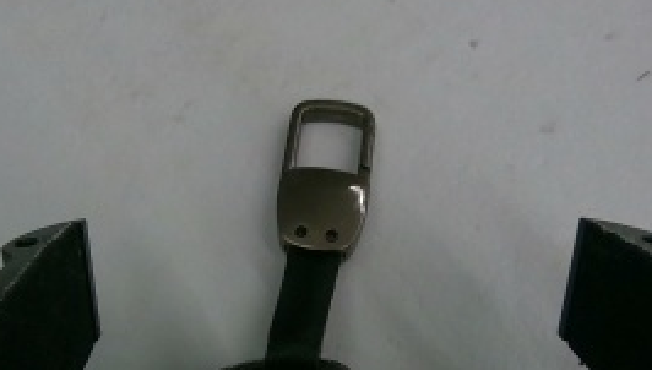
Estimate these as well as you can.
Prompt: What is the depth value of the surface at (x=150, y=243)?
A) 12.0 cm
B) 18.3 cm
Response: A

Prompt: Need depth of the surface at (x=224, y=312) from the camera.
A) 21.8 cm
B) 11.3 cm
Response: B

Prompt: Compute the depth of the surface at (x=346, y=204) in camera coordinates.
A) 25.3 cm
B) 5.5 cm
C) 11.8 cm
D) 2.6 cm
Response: C

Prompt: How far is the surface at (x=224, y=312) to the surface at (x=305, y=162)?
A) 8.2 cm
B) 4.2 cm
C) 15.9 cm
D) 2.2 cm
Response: B

